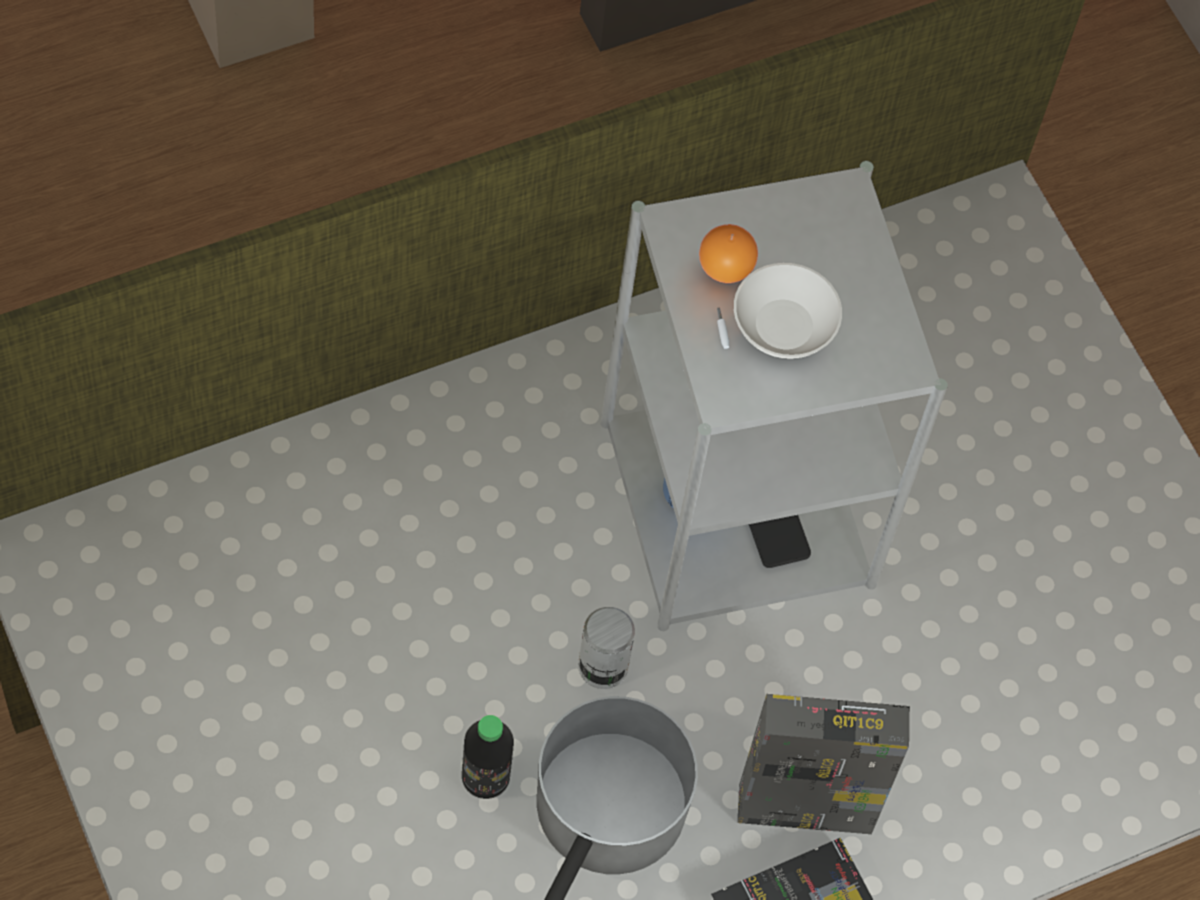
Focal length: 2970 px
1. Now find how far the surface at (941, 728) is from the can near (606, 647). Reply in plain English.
As the crow flies, the can near (606, 647) to the surface at (941, 728) is 1.5 ft.
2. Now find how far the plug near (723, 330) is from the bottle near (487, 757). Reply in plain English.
As the crow flies, the bottle near (487, 757) to the plug near (723, 330) is 2.1 ft.
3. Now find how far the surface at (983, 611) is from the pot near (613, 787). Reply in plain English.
As the crow flies, the pot near (613, 787) to the surface at (983, 611) is 1.9 ft.
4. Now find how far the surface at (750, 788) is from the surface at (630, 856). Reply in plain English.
As the crow flies, the surface at (630, 856) to the surface at (750, 788) is 0.6 ft.
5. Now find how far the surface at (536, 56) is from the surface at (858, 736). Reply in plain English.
As the crow flies, the surface at (858, 736) to the surface at (536, 56) is 6.5 ft.
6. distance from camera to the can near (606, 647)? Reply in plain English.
The depth of the can near (606, 647) is 12.4 ft.
